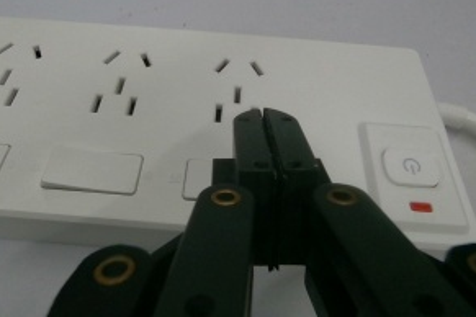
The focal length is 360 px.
length of the power button (centimeters): 1.8
straight-line distance the power button located at (413, 167) to the white power strip located at (56, 128) (centimeters): 12.0
